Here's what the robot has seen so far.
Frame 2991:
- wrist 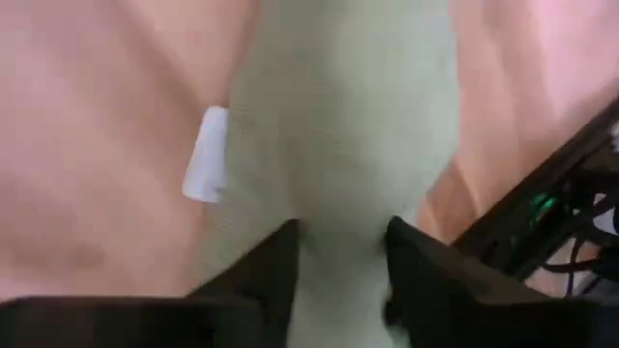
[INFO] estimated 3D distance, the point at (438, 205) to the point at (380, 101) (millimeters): 144
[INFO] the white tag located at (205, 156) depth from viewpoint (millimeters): 156
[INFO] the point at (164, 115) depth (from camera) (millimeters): 147
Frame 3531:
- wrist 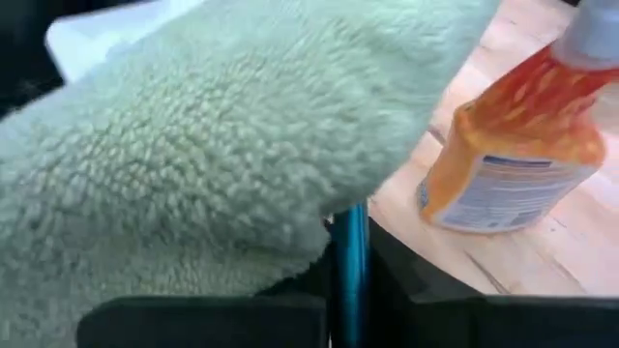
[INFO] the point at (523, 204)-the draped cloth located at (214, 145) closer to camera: draped cloth located at (214, 145)
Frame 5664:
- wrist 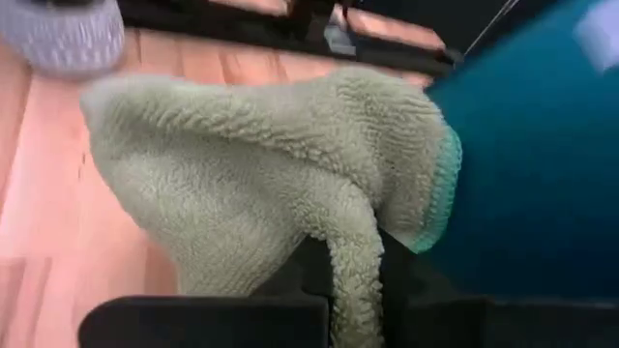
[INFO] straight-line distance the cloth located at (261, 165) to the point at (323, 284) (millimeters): 44
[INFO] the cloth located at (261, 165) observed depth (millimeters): 94
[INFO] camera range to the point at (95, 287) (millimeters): 194
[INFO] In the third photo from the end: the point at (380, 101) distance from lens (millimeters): 123
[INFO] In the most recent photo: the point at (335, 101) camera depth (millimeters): 90
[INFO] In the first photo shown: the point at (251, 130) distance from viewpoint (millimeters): 141
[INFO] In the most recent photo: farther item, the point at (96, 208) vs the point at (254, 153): point at (96, 208)
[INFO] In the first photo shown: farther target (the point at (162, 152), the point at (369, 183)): point at (162, 152)
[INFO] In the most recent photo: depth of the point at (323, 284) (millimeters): 61
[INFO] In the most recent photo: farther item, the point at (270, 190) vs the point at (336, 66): point at (336, 66)
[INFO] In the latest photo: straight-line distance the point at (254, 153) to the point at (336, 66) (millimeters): 390
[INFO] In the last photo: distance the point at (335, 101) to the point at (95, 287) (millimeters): 198
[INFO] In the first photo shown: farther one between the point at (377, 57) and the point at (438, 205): point at (438, 205)
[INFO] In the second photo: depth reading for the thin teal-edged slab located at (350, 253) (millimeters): 81
